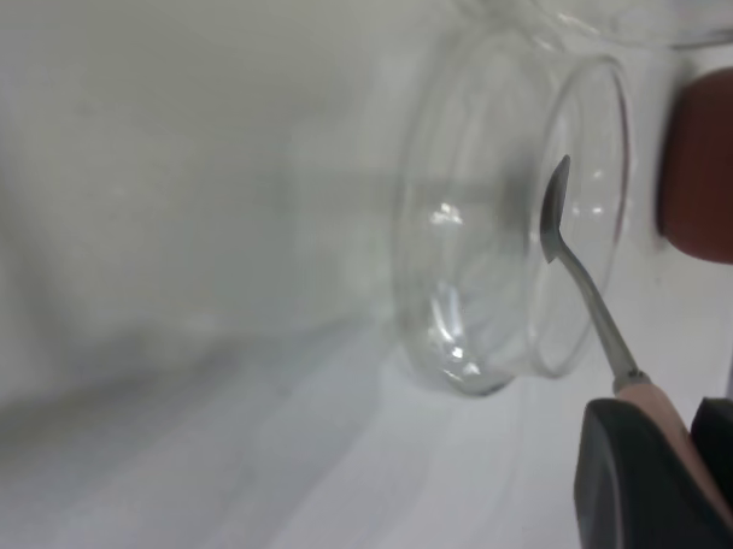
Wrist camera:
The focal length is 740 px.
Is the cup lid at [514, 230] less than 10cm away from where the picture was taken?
Nope.
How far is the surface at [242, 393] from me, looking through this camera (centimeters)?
12.7cm.
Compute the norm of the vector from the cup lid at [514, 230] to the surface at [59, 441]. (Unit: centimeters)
14.8cm.
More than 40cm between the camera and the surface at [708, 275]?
Yep.
